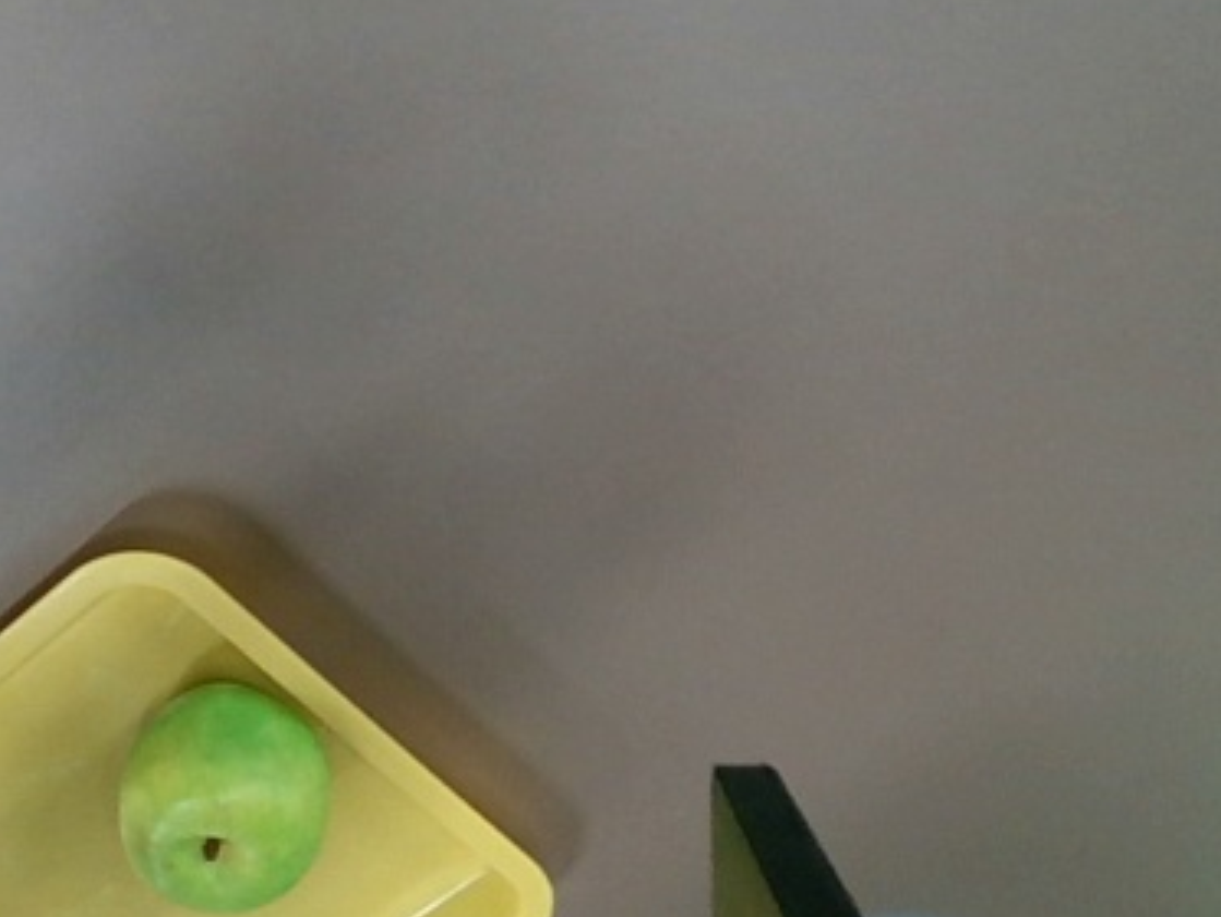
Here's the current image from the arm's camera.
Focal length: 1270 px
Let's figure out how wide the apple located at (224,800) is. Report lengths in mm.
78 mm.
